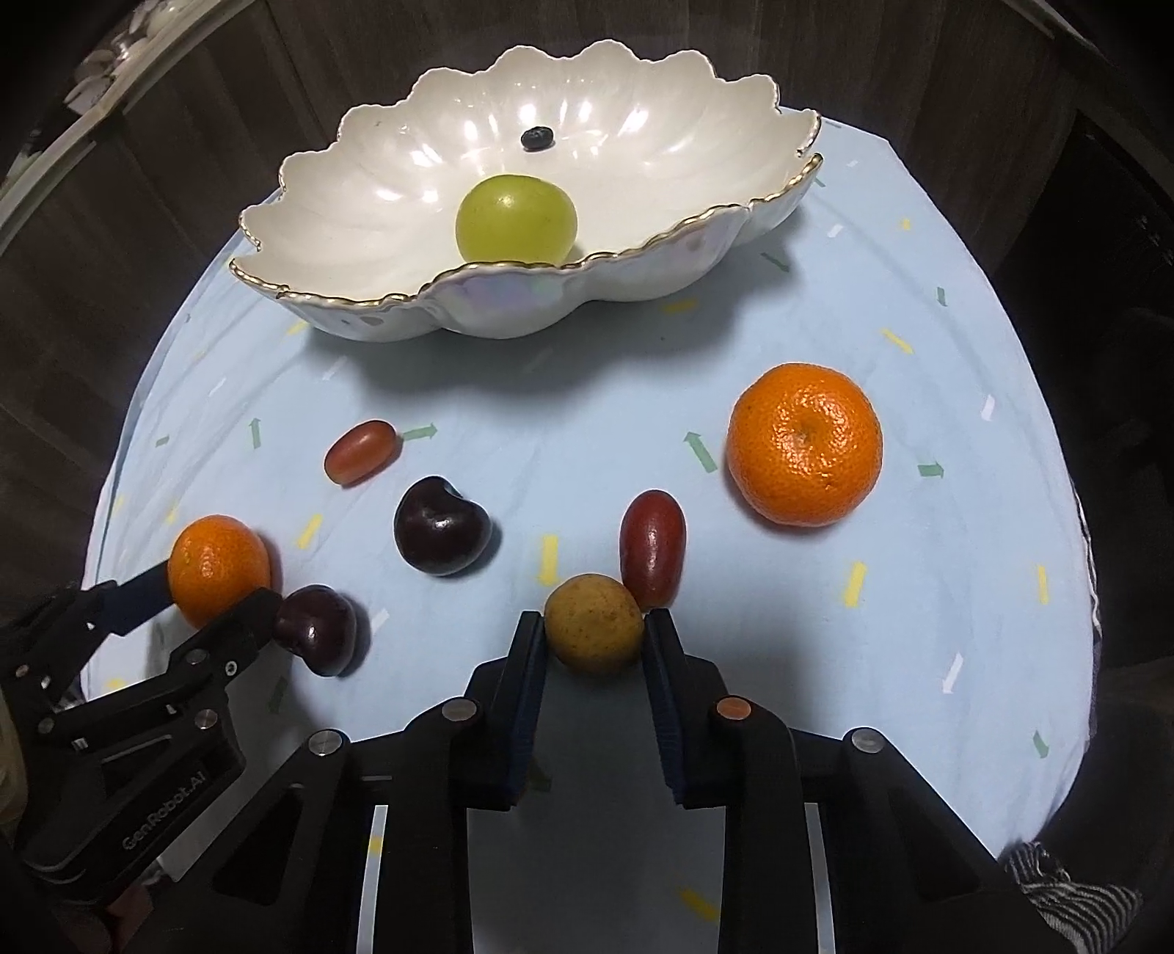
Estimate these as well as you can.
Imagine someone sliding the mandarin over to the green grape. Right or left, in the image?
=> right
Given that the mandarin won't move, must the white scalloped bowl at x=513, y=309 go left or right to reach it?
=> left
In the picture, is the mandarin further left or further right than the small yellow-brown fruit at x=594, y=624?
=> left
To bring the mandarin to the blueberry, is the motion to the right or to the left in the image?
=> right
